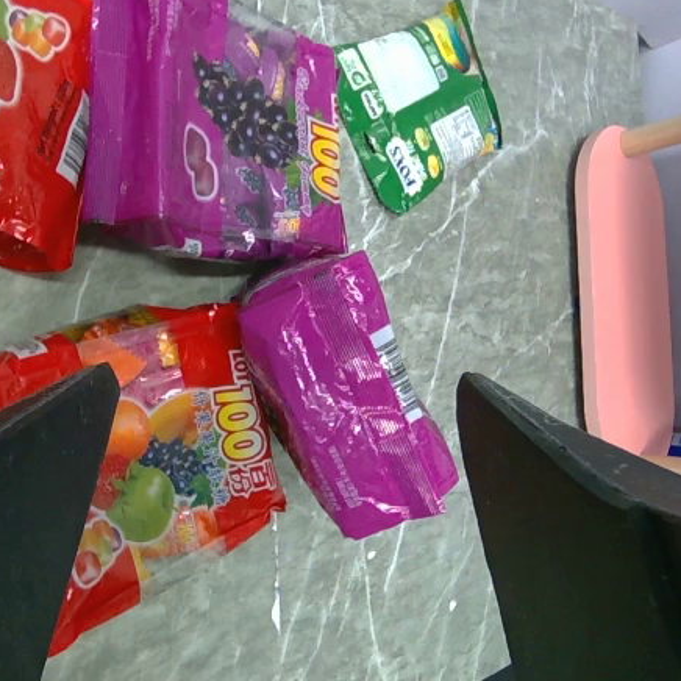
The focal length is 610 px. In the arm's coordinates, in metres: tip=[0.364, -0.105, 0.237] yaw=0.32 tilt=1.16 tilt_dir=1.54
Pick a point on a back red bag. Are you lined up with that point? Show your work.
Back red bag: pixel (189, 477)
Where the gripper would land if lowered straight down: (41, 394)
Gap right in the picture ≈ 0.063 m
Gap up in the picture ≈ -0.042 m
Picture right, in the arm's axes = (cos(yaw), sin(yaw)) = (cos(0.32), sin(0.32)) = (0.949, 0.315)
Picture up, in the arm's axes = (-sin(yaw), cos(yaw)) = (-0.315, 0.949)
Move = gap right × picture right + gap up × picture up = 0.063 × (0.949, 0.315) + (-0.042) × (-0.315, 0.949) = (0.073, -0.020) m
Target = tip + move = (0.364, -0.105) + (0.073, -0.020) = (0.437, -0.125) m
Length of the move = √(0.073² + (-0.020)²) = 0.076 m
Lined up (within 0.02 m)? 0.076 ≥ 0.02, so no
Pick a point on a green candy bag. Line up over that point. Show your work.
Green candy bag: pixel (419, 106)
Where the gripper would land if lowered straight down: (41, 394)
Gap right in the picture ≈ 0.258 m
Gap up in the picture ≈ 0.233 m
Picture right, in the arm's axes = (cos(yaw), sin(yaw)) = (cos(0.32), sin(0.32)) = (0.949, 0.315)
Picture up, in the arm's axes = (-sin(yaw), cos(yaw)) = (-0.315, 0.949)
Move = gap right × picture right + gap up × picture up = 0.258 × (0.949, 0.315) + 0.233 × (-0.315, 0.949) = (0.171, 0.302) m
Target = tip + move = (0.364, -0.105) + (0.171, 0.302) = (0.535, 0.197) m
Length of the move = √(0.171² + 0.302²) = 0.347 m
Lined up before moving (within 0.02 m)? 0.347 ≥ 0.02, so no
